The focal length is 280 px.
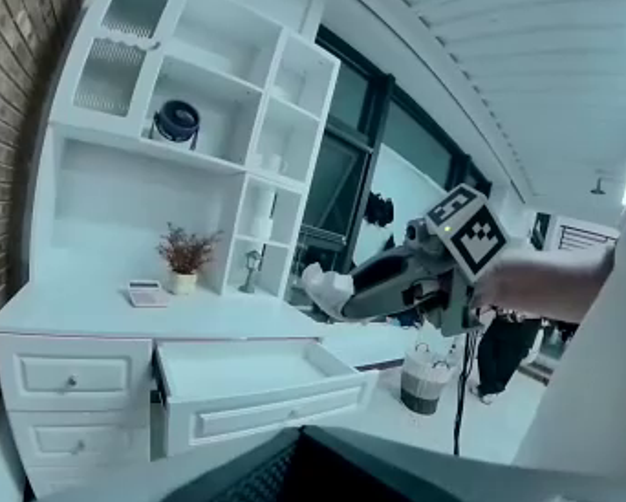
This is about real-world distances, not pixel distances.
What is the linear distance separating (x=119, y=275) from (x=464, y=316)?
3.719ft

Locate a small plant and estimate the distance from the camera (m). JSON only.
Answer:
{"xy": [187, 253], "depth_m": 0.949}

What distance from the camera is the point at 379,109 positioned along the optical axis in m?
2.27

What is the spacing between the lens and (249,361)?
2.722 ft

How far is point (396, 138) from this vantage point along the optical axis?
8.434 feet

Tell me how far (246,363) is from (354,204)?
172.5 centimetres

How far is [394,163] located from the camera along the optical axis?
8.455 ft

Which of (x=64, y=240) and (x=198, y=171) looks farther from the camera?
(x=198, y=171)

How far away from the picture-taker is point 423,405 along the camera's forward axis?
187.6 centimetres

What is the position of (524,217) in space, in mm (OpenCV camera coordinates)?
(3959, -750, 4623)

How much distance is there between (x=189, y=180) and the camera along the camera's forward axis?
1.18 meters

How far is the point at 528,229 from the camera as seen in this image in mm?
4970

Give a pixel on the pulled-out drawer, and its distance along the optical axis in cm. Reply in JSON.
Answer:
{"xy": [248, 371], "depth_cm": 77.2}

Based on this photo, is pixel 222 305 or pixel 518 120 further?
pixel 518 120

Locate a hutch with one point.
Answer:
(194,109)

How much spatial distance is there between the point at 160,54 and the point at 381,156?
2.02 metres

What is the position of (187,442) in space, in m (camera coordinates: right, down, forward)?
(-0.249, 0.378, 0.433)

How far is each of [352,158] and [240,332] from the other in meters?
1.88

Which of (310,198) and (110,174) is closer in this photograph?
(110,174)

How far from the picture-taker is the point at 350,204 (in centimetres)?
228.3
